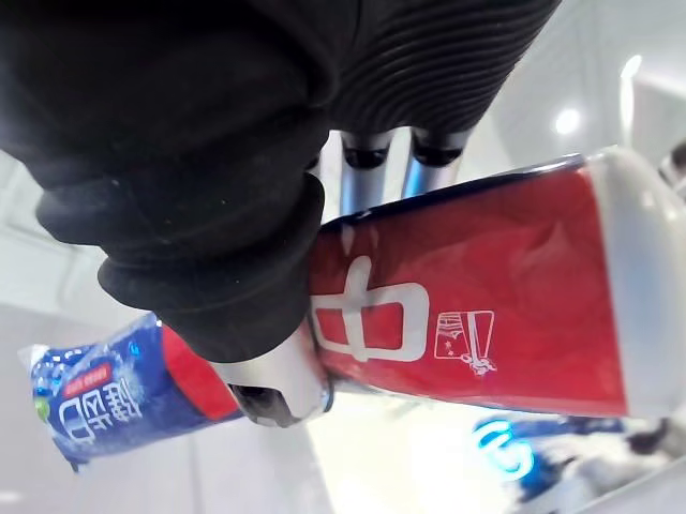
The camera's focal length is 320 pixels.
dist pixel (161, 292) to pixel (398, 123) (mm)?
68 millimeters
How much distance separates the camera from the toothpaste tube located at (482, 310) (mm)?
73 millimeters
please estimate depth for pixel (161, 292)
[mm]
60 millimeters
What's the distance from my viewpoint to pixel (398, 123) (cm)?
8.3 centimeters
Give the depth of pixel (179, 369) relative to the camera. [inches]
4.1 inches
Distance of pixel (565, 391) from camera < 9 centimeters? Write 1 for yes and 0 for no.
1
